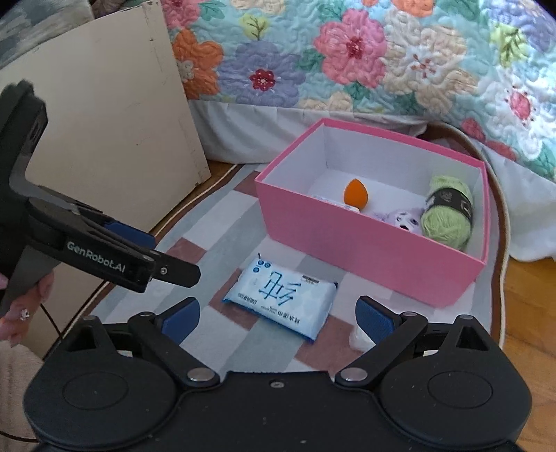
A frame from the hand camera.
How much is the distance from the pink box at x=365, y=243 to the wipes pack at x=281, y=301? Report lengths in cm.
about 11.7 cm
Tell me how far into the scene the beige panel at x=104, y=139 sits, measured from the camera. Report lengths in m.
about 0.300 m
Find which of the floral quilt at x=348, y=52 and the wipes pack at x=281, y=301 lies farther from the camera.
the floral quilt
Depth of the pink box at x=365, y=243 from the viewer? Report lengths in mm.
about 275 mm
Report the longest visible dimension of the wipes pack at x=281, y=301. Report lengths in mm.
about 120 mm
